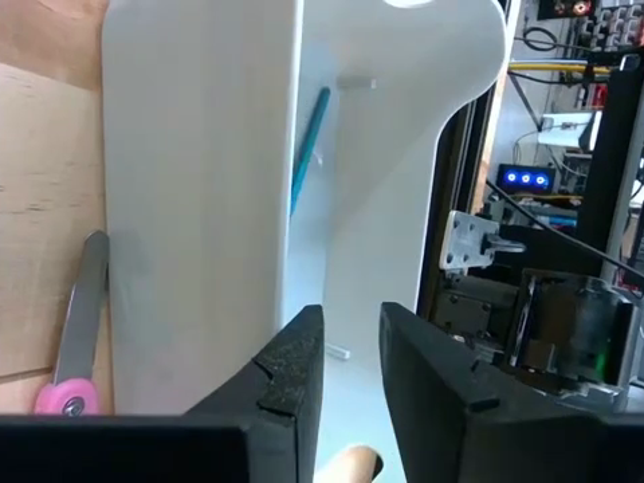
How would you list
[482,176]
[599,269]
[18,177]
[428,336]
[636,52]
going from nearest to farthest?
[428,336]
[18,177]
[482,176]
[599,269]
[636,52]

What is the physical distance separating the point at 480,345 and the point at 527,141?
480.3 cm

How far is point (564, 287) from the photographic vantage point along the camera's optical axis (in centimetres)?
32.0

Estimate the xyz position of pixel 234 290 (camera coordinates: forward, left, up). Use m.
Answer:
(0.111, 0.023, -0.013)

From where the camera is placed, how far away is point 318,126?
0.214 meters

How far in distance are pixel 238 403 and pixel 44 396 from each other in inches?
4.16

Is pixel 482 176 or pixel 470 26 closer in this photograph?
pixel 470 26

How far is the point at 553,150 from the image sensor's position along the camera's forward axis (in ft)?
14.922

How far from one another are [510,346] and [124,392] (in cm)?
28.9

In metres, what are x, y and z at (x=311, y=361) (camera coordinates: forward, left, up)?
(0.075, 0.002, -0.021)

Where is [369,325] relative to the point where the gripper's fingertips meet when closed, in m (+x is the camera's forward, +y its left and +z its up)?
(0.121, -0.018, -0.024)

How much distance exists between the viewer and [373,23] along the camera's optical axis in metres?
0.186

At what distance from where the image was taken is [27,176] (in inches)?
4.59

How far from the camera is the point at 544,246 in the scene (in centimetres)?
57.9

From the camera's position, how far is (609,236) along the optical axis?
2.436ft

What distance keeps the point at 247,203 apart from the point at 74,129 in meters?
0.063

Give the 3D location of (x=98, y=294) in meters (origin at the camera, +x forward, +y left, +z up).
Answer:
(0.140, 0.073, -0.017)

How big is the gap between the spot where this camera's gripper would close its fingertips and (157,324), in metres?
0.061

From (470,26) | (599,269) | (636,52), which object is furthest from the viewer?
(636,52)

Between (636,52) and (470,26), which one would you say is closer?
(470,26)

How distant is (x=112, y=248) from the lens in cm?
13.8

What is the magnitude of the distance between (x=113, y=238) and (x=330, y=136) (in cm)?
12.7

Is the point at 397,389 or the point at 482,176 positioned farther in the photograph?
the point at 482,176

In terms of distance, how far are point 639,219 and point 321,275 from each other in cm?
96.0

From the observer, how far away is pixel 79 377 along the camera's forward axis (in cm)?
13.9

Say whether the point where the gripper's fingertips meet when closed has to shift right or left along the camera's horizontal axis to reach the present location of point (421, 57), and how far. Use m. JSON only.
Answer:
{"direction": "right", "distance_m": 0.037}

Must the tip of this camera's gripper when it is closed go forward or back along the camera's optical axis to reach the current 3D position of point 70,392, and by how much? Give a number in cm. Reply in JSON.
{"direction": "forward", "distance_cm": 2.8}
